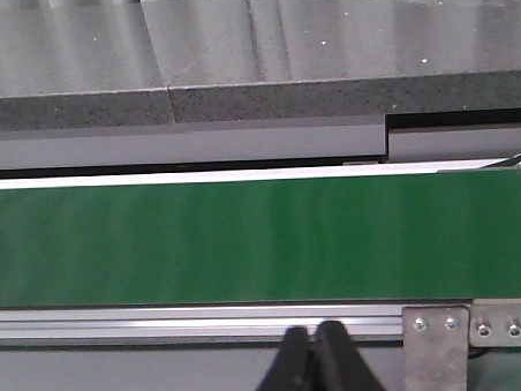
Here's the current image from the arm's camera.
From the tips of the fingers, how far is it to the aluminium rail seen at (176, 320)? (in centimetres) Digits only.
21.6

